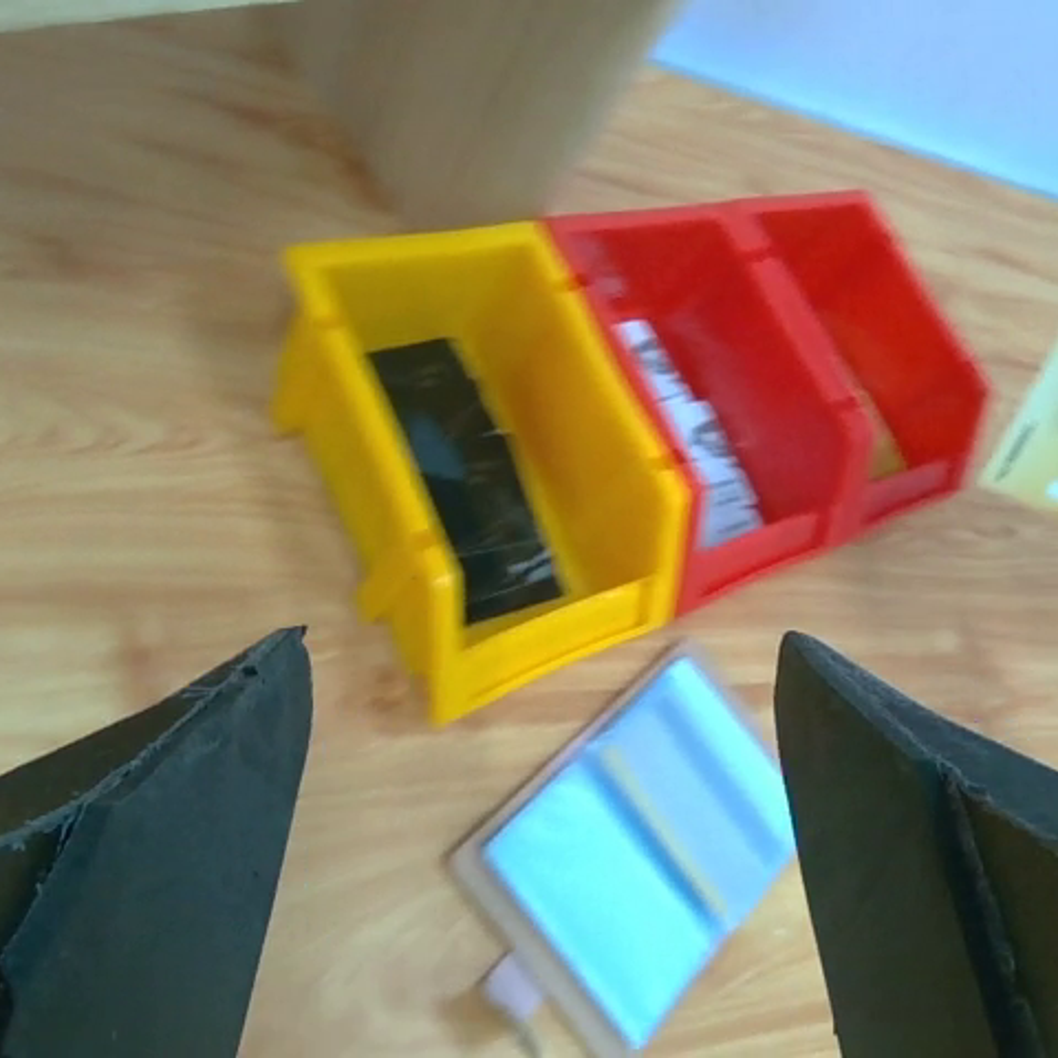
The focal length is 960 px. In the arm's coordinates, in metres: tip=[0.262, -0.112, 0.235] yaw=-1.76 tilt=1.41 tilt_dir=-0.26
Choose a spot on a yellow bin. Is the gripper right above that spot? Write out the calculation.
Yellow bin: pixel (472, 287)
Going straight down, the gripper lands at: (265, 875)
Error right in the image ≈ 0.042 m
Error up in the image ≈ 0.240 m
Image right, in the arm's axes = (cos(yaw), sin(yaw)) = (cos(-1.76), sin(-1.76)) = (-0.188, -0.982)
Image up, in the arm's axes = (-sin(yaw), cos(yaw)) = (0.982, -0.188)
Move = error right · image right + error up · image up = 0.042 · (-0.188, -0.982) + 0.240 · (0.982, -0.188) = (0.228, -0.086) m
Target = tip + move = (0.262, -0.112) + (0.228, -0.086) = (0.490, -0.198) m
Length of the move = √(0.228² + (-0.086)²) = 0.244 m
Lined up (within 0.02 m)? 0.244 ≥ 0.02, so no
